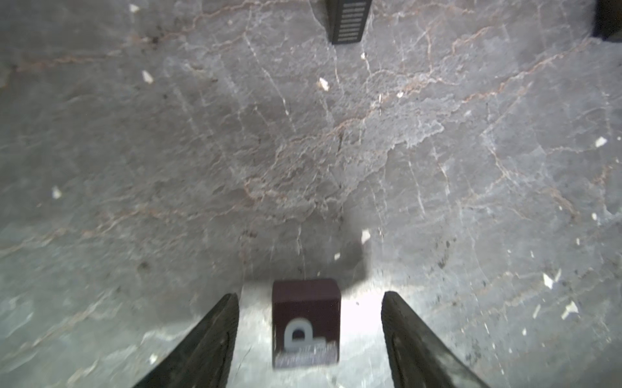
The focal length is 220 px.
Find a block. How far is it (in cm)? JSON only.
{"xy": [305, 301], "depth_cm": 9.0}
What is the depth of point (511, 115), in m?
0.11
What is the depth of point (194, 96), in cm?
9.0
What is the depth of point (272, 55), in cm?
9.2
